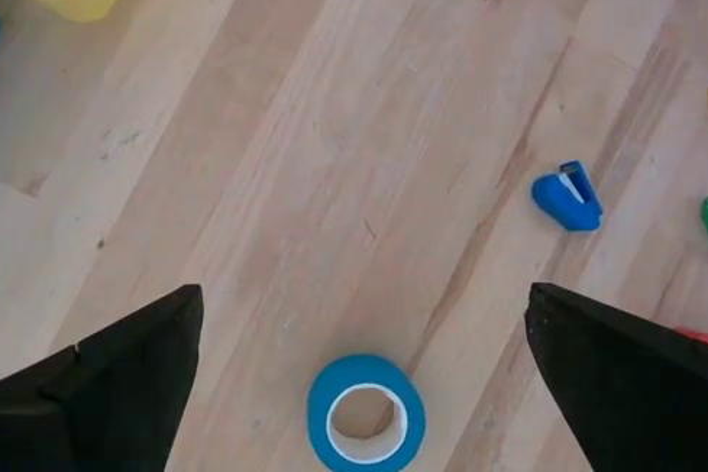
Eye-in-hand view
| forward reach from the fingertips to the blue clip seen at (568, 196) | 15 cm |
| the blue clip seen at (568, 196) left-right relation to gripper | right |
